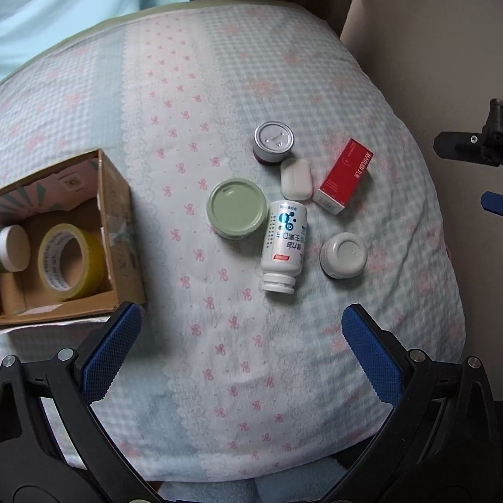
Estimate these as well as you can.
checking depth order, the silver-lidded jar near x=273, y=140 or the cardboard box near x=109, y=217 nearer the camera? The cardboard box
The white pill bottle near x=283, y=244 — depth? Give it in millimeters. About 261 millimeters
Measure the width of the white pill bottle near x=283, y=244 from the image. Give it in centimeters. About 4.7 centimeters
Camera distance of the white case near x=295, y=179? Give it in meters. About 0.304 meters
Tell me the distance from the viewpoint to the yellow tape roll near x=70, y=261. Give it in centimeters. About 27.1 centimeters
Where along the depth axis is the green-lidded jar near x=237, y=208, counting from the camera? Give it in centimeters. About 27.0 centimeters
